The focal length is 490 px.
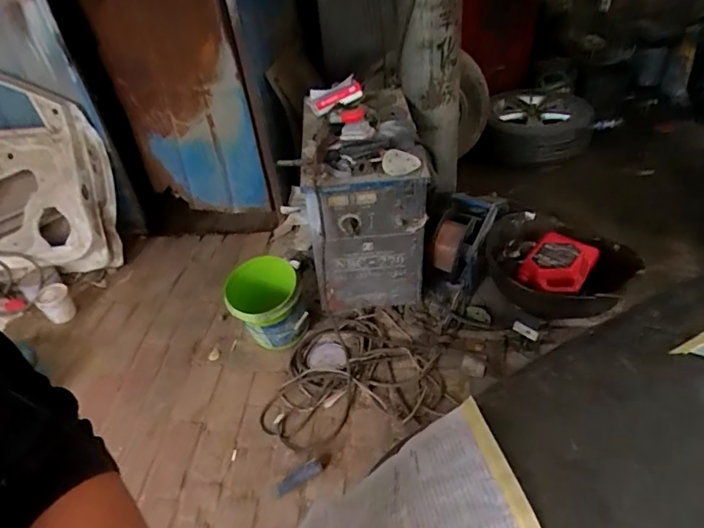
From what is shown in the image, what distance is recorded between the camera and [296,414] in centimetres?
155.5

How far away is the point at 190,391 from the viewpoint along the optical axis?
1.70m

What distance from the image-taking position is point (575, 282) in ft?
5.42

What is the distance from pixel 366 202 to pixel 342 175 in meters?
0.12

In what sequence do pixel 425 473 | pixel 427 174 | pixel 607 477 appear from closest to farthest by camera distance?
pixel 607 477 < pixel 425 473 < pixel 427 174

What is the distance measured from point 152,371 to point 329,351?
665 mm

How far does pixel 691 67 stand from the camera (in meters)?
2.20

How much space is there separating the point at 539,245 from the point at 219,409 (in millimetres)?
1250

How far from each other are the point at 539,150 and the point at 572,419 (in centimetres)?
205.8

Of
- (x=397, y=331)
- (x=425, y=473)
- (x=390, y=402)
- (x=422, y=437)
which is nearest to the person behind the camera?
(x=425, y=473)

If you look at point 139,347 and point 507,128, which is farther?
point 507,128

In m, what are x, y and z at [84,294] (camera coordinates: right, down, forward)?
(-1.156, 0.133, 2.112)

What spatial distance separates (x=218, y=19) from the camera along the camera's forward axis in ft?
6.60

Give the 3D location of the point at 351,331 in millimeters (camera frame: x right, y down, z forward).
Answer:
(-1, 243, 1764)

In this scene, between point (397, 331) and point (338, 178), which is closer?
point (338, 178)

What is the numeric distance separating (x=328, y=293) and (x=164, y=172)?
1.20 meters

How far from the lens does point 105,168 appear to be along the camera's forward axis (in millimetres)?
2208

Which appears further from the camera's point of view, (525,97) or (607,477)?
(525,97)

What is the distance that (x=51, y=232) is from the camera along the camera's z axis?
2.13 m

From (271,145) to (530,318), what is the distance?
1367 millimetres

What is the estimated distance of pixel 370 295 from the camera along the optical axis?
1.74 m

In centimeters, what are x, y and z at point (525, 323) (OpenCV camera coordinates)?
(57.8, 20.0, 162.6)

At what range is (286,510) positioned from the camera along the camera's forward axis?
1322 mm
